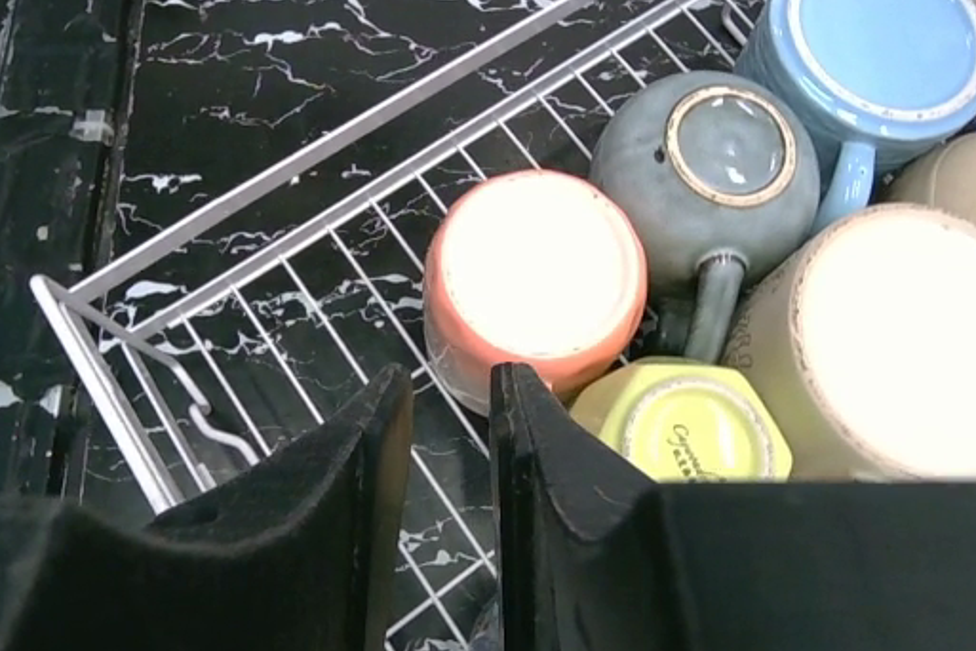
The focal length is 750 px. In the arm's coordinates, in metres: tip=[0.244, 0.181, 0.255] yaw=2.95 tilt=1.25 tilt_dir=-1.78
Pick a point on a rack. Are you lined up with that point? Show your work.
Rack: pixel (179, 438)
Where the gripper would land if it went straight down: (436, 500)
Error right in the picture ≈ -0.114 m
Error up in the picture ≈ 0.023 m
Picture right, in the arm's axes = (cos(yaw), sin(yaw)) = (cos(2.95), sin(2.95)) = (-0.982, 0.190)
Picture up, in the arm's axes = (-sin(yaw), cos(yaw)) = (-0.190, -0.982)
Move = error right * picture right + error up * picture up = -0.114 * (-0.982, 0.190) + 0.023 * (-0.190, -0.982) = (0.108, -0.044) m
Goal = tip + move = (0.244, 0.181) + (0.108, -0.044) = (0.352, 0.137) m
Length of the move = sqrt(0.108^2 + (-0.044)^2) = 0.117 m
Lined up (within 0.02 m)? 0.117 >= 0.02, so no
